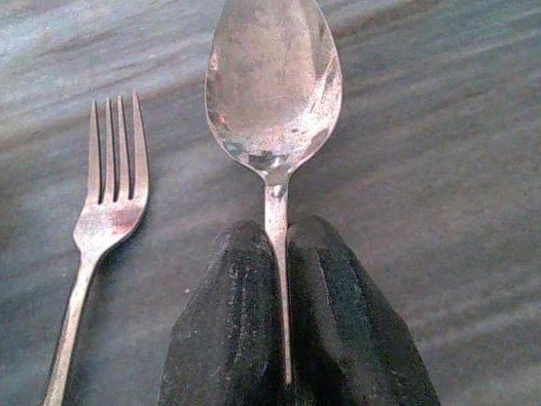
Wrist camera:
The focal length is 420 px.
- Distance (the surface at [52, 326], the surface at [224, 250]): 0.060 m
- Euclidean the surface at [454, 122]–the surface at [520, 68]: 0.032 m
- range to the surface at [520, 68]: 0.134 m
- camera range to the surface at [432, 278]: 0.097 m
- the surface at [82, 46] depth value: 0.215 m
- farther from camera (the surface at [52, 326] vs the surface at [226, 270]): the surface at [52, 326]
